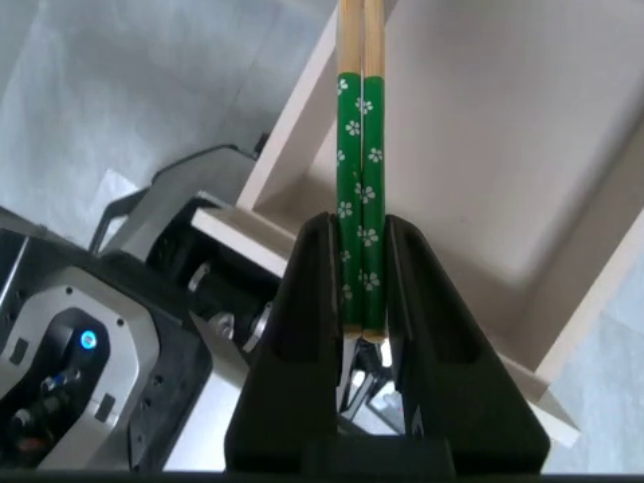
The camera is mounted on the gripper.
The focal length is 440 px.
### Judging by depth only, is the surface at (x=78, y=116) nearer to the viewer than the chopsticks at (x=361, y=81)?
no

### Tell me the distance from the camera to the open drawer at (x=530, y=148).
Maybe 21.0 inches.

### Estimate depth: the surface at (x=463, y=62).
Depth: 21.1 inches.

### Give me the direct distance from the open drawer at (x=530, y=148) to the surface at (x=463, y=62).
I'd say 5.3 inches.

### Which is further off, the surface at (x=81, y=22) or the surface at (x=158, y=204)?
That's the surface at (x=81, y=22).

